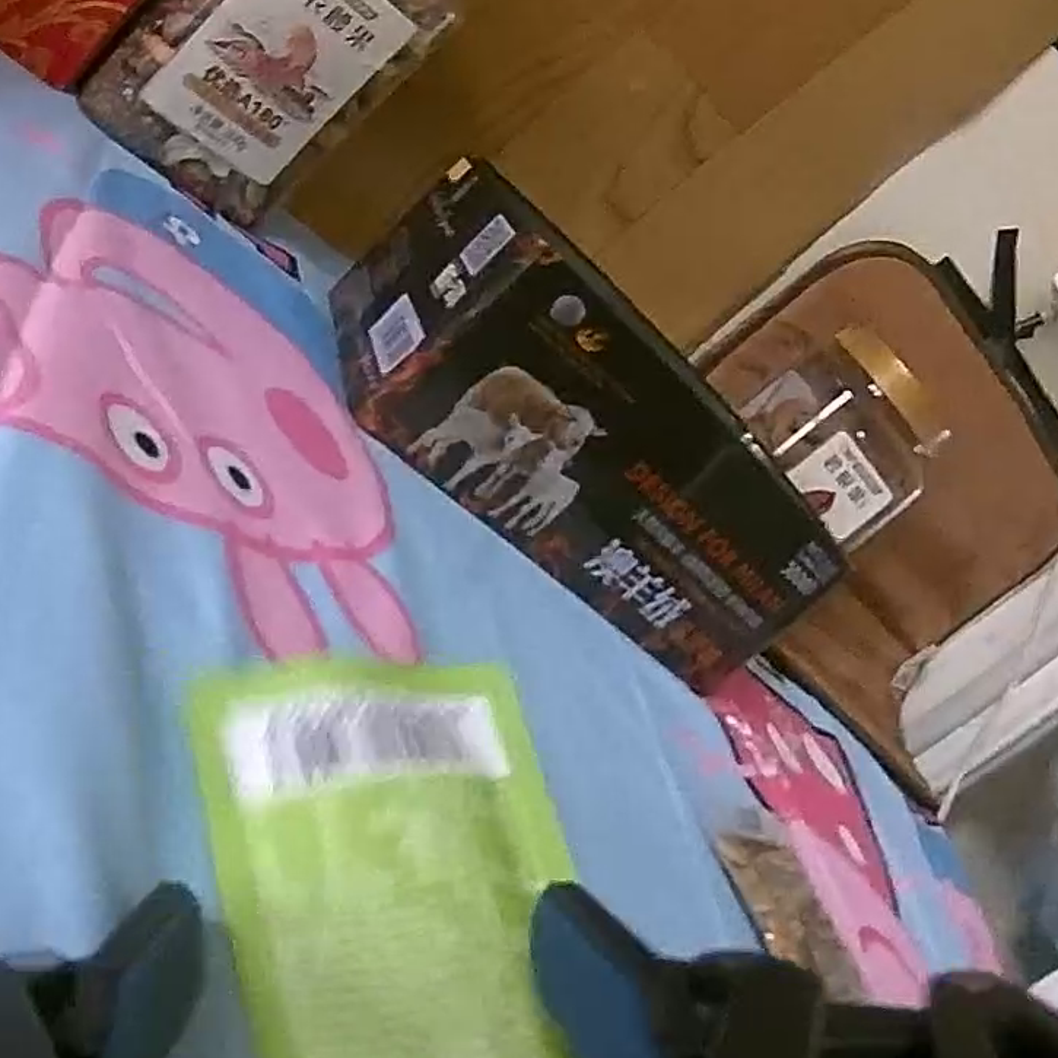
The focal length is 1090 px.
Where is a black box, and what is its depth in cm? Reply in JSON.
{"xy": [498, 361], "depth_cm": 32.3}
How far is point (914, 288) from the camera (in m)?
0.574
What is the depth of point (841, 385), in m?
0.531
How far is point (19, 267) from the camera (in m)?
0.234
